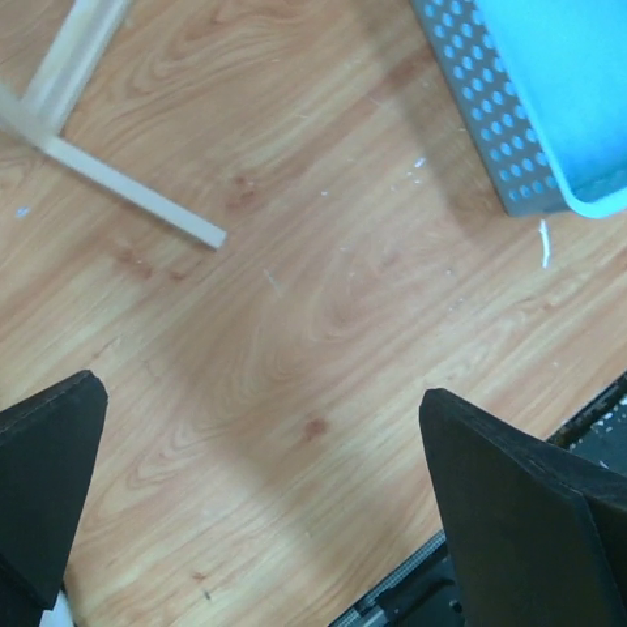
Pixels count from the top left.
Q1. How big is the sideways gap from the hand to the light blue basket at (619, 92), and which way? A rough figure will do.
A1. 25 cm to the right

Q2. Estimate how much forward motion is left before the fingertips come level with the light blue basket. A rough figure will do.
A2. 30 cm

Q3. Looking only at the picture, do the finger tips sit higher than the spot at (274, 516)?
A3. yes

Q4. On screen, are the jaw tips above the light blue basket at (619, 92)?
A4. no

